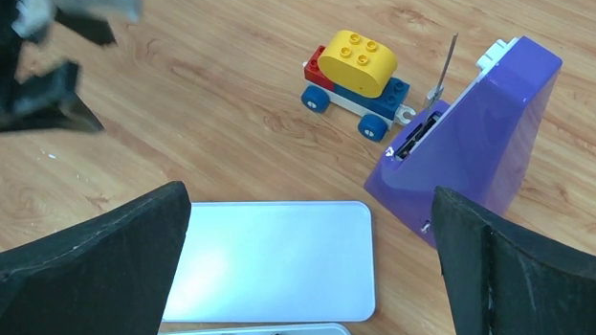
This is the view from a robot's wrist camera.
the purple block seen at [468, 156] approach depth from the gripper tips (mm) ... 69
camera range to the white tray seen at [276, 265] (mm) ... 355
the purple block seen at [468, 156] sideways correction (mm) ... 91 right
fingers to the yellow block seen at [355, 60] forward along the gripper's pointing direction (mm) ... 190
